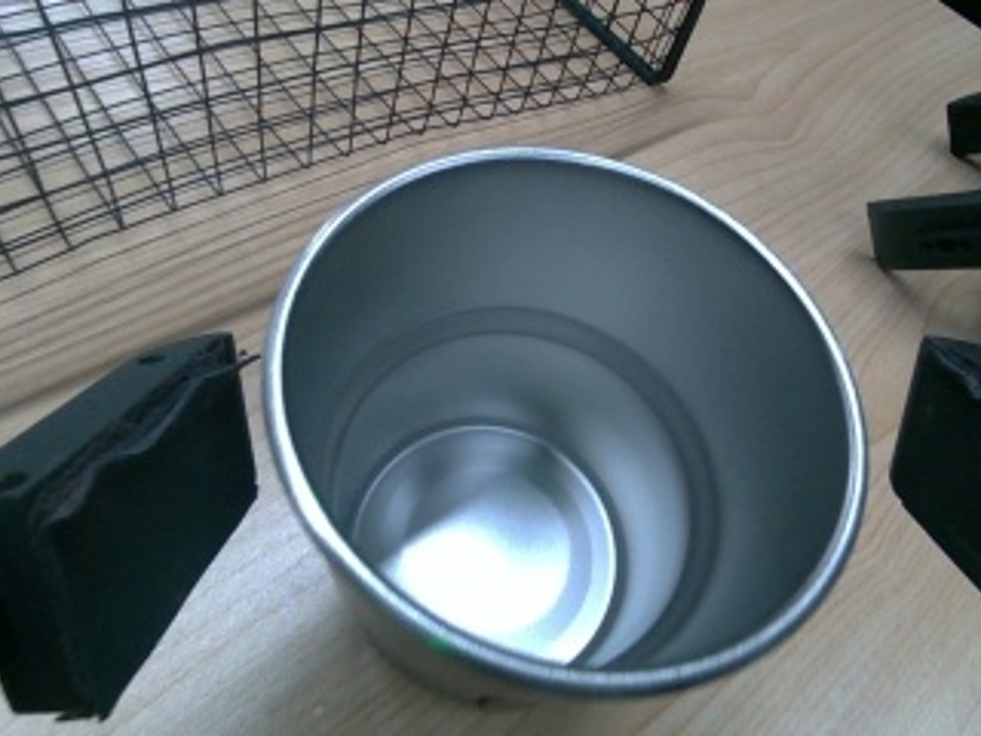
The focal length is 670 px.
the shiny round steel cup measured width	2.9 in
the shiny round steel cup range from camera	5.9 in
